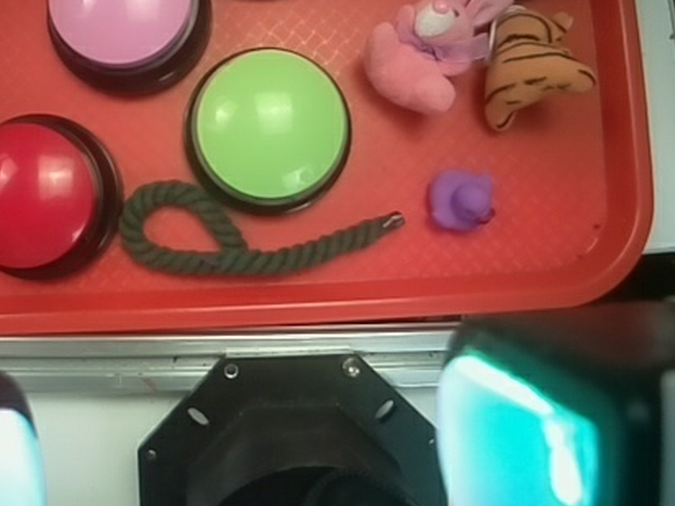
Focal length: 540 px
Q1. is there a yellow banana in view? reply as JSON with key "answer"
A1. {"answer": "no"}

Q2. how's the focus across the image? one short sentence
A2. The tray items are fairly clear, but the glowing teal-tipped parts at the bottom edge are blurry.

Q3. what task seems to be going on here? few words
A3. tabletop pick-and-place or button pressing

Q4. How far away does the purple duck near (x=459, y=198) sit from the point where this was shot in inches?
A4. 12 inches

